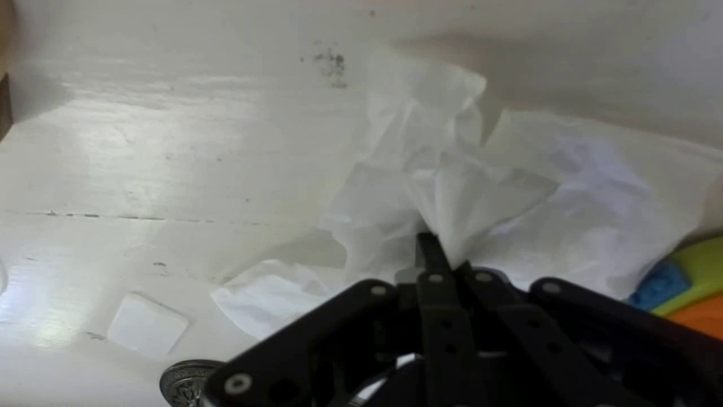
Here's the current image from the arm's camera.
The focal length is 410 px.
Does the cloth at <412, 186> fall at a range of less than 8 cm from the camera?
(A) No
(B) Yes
(A)
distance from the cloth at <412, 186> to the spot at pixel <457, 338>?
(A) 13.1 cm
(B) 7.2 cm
(B)
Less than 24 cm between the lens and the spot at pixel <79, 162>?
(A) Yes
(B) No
(A)
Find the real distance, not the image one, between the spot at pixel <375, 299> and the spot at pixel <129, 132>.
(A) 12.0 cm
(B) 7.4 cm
(A)
